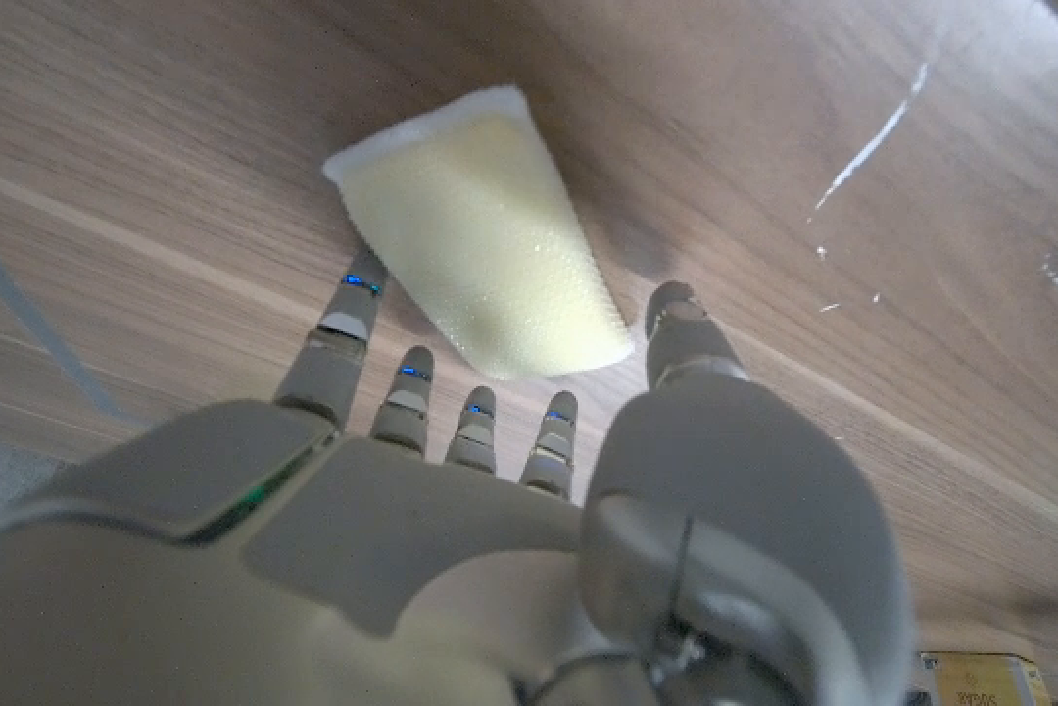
What would a ruler say the sponge is, lengthwise?
(A) 2.0 inches
(B) 4.0 inches
(C) 16.7 inches
(D) 8.2 inches
(B)

What's the z-distance of the sponge from the camera?
(A) 2.9 inches
(B) 5.6 inches
(B)

